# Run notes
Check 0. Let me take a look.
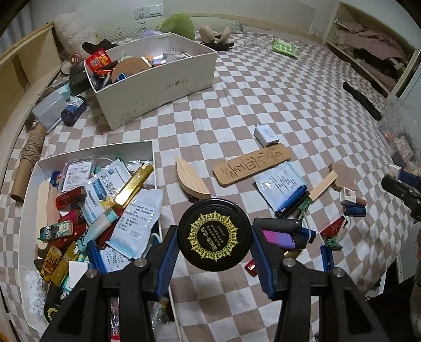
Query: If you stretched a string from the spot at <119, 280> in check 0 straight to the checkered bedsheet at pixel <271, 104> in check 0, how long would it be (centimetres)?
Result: 49.0
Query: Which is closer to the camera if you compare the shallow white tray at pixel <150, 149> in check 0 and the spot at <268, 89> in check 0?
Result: shallow white tray at pixel <150, 149> in check 0
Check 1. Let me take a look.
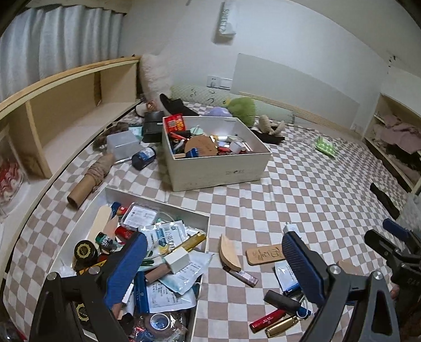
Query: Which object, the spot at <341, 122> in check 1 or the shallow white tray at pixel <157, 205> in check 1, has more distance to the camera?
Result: spot at <341, 122> in check 1
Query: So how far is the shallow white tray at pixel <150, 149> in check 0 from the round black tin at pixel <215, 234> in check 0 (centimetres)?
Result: 22.6
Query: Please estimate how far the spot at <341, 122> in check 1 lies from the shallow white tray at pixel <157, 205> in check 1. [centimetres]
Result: 163.2
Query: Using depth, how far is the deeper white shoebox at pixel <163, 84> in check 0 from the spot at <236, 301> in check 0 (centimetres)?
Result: 43.8
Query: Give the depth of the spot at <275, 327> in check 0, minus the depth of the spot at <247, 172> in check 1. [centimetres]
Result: -37.3
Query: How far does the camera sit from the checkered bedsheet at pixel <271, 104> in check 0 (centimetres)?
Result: 43.5
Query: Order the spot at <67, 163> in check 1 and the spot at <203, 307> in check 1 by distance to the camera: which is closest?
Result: spot at <203, 307> in check 1
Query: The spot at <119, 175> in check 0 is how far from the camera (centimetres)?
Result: 23.8
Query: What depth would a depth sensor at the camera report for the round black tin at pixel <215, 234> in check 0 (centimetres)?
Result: 10.0
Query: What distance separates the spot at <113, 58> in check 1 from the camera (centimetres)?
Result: 90.1
